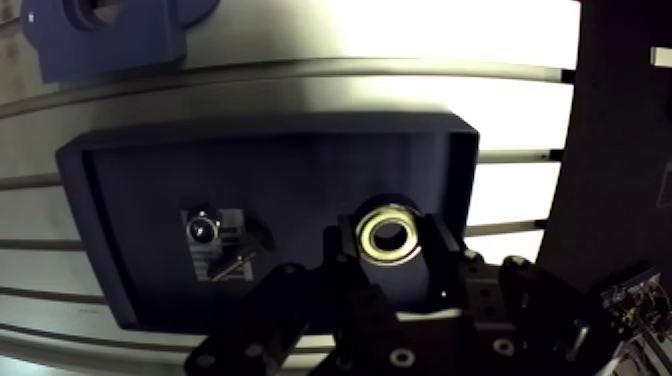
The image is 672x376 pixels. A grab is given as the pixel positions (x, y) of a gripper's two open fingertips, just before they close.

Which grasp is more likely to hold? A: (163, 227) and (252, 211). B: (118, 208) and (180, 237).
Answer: A

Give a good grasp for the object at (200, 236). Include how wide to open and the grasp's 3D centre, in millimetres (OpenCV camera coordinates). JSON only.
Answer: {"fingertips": [[173, 204], [240, 235]], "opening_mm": 42, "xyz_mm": [-64, 16, 206]}

